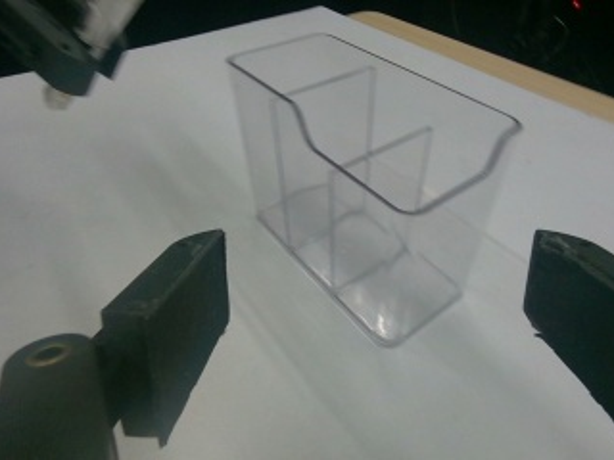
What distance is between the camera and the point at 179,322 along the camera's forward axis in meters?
0.073

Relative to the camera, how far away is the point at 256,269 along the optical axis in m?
0.245

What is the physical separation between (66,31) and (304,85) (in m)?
0.109

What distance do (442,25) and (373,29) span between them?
0.947 metres

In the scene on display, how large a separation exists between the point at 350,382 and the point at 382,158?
11.8cm

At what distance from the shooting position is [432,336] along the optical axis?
0.204m

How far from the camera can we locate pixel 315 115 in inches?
8.91

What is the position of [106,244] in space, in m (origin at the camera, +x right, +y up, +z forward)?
(-0.124, -0.009, 0.269)

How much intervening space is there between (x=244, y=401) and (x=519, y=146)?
0.921 ft

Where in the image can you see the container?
[375,192]

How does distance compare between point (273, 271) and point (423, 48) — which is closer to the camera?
point (273, 271)

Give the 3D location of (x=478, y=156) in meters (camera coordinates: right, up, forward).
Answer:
(0.076, 0.033, 0.179)

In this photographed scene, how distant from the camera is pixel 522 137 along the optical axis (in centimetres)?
33.5

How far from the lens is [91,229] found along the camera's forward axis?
281mm

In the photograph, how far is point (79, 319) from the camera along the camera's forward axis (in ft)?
0.745

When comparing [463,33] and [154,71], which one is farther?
[463,33]

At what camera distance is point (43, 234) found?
0.917 feet

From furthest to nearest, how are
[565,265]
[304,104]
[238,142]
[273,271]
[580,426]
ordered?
[238,142]
[273,271]
[304,104]
[580,426]
[565,265]
